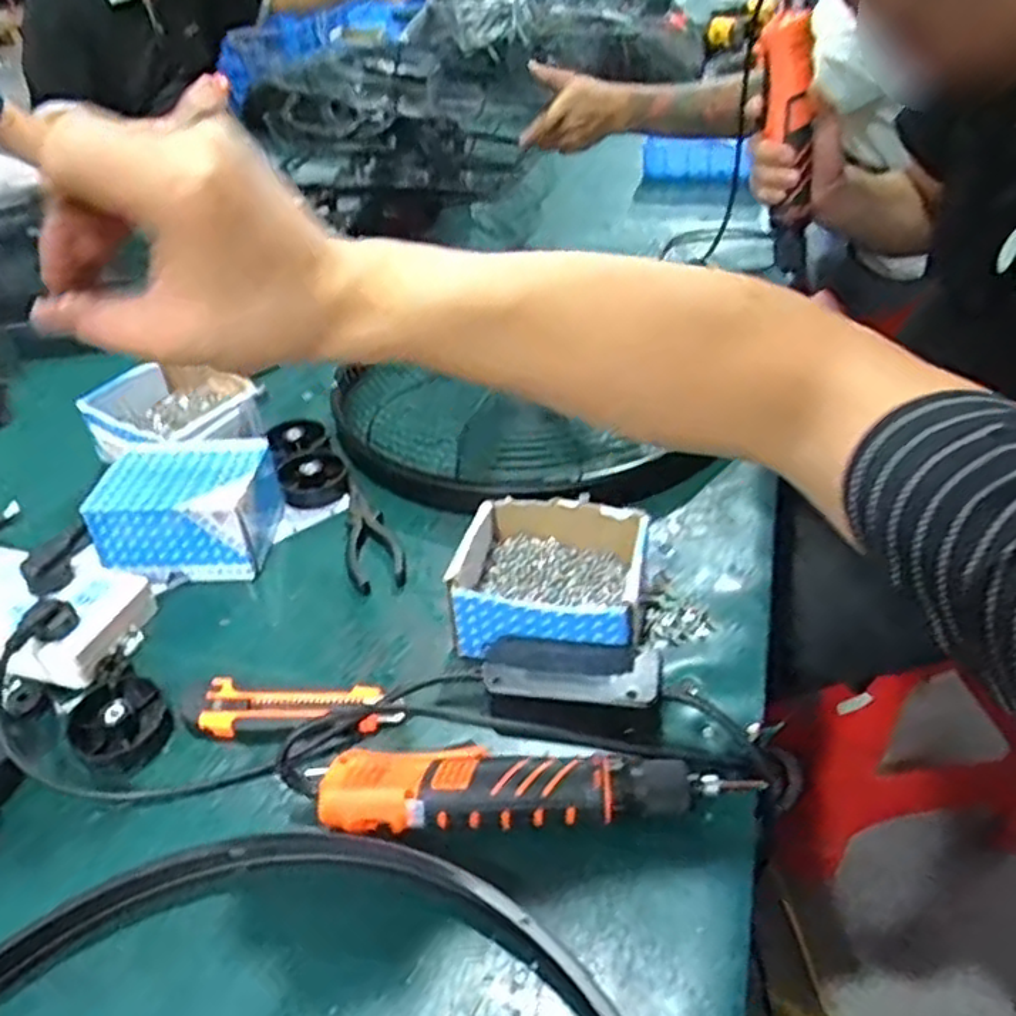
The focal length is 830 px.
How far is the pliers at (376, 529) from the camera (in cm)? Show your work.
Edge pixels: (349, 480), (371, 590)
Actual size parallel to the image plane ≈ 10.1 cm
Size in the image = √((371 − 349)² + (590 − 480)²) = 112 px
Distance = focal length × actual size / size in the image = 830 × 10.1 / 112 = 74.8 cm
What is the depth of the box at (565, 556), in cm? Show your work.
Edge pixels: (444, 578), (643, 578)
Actual size parallel to the image plane ≈ 15.0 cm
Size in the image = 643 − 444 = 199 px
Distance = focal length × actual size / size in the image = 830 × 15.0 / 199 = 62.6 cm
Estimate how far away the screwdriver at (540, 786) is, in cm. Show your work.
Edge pixels: (315, 795), (761, 781)
Actual size parallel to the image plane ≈ 27.8 cm
Size in the image = √((761 − 315)² + (795 − 781)²) = 446 px
Distance = focal length × actual size / size in the image = 830 × 27.8 / 446 = 51.7 cm
